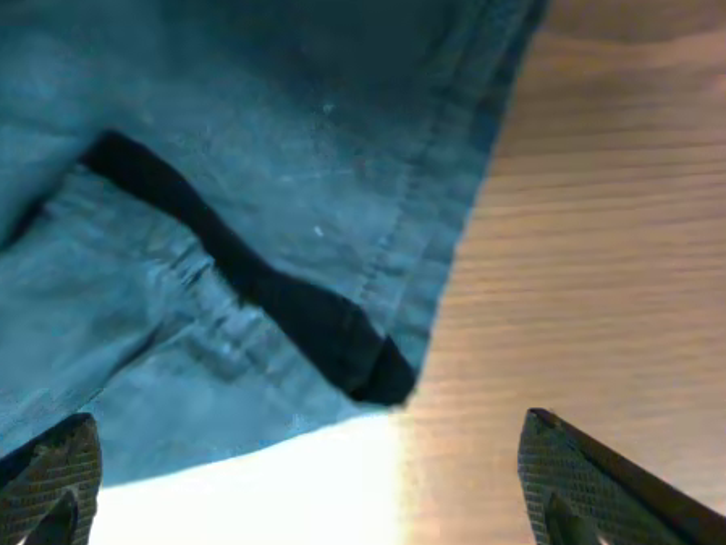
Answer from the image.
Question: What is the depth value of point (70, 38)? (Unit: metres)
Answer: 0.118 m.

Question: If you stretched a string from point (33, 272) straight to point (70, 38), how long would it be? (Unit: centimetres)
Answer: 6.3 cm.

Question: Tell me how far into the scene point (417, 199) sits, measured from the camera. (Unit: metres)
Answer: 0.148 m.

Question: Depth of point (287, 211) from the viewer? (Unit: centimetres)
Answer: 14.3 cm.

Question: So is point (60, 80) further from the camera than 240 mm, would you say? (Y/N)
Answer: N.

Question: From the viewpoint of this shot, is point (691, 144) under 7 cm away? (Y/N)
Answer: N.

